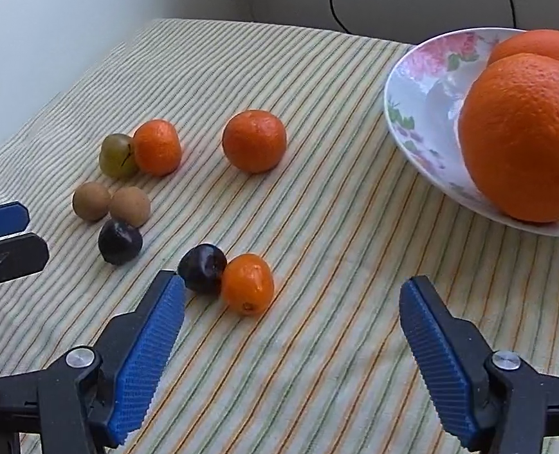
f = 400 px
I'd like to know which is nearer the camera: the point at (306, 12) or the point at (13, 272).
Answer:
the point at (13, 272)
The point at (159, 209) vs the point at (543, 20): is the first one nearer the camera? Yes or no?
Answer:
yes
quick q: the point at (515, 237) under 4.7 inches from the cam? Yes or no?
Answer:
no
